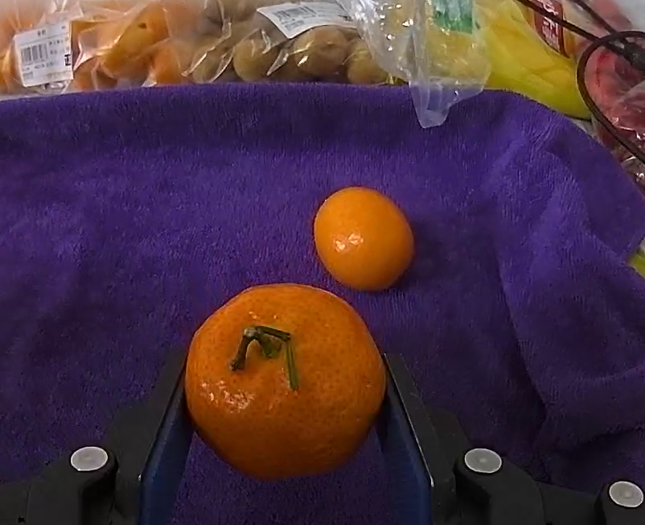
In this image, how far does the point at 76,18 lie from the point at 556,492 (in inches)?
11.87

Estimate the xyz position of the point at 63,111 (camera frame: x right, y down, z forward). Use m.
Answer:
(-0.123, -0.071, 0.205)

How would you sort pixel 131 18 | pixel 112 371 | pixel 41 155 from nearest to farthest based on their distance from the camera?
pixel 112 371, pixel 41 155, pixel 131 18

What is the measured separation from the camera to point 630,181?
0.597 ft

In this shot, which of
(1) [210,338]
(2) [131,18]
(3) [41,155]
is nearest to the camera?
(1) [210,338]

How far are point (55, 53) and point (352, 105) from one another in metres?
0.19

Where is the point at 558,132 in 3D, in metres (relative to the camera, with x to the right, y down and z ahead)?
(0.094, -0.050, 0.175)

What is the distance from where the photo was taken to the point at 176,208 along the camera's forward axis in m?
0.20

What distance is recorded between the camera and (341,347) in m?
0.10

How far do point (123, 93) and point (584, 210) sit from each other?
0.639 ft

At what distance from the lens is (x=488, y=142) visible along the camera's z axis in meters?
0.19

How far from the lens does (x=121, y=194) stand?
20.3 centimetres

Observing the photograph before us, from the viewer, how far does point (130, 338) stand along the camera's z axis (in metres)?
0.16

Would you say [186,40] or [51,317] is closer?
[51,317]

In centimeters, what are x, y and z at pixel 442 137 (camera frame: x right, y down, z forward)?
(5.1, -5.2, 19.9)

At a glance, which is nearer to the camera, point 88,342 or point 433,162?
point 88,342

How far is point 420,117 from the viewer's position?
0.596ft

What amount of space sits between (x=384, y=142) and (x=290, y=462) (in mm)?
147

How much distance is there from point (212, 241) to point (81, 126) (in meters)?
0.09

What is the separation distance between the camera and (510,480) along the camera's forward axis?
0.241 ft

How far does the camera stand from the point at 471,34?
0.22m

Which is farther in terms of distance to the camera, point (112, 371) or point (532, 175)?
point (532, 175)

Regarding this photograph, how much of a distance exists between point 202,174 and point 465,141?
0.11 meters
